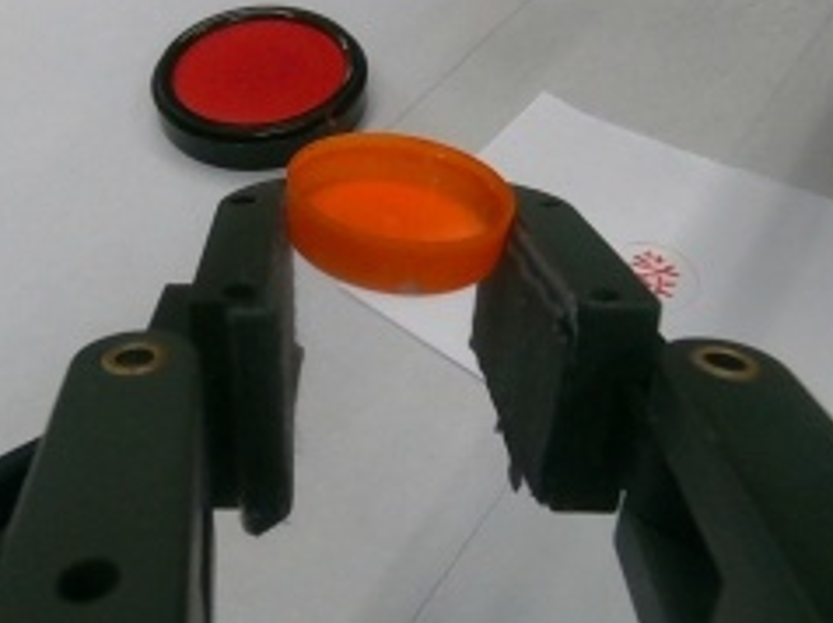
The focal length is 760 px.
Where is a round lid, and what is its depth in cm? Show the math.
Position in the image: (260, 71)
Edge pixels: (152, 87), (362, 87)
Apparent size = 362 - 152 = 210 px
Actual size ≈ 6.6 cm
Depth = focal length × actual size / apparent size = 760 × 6.6 / 210 = 23.9 cm
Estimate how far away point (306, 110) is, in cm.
23.0
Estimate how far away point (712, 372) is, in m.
0.073
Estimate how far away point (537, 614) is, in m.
0.154
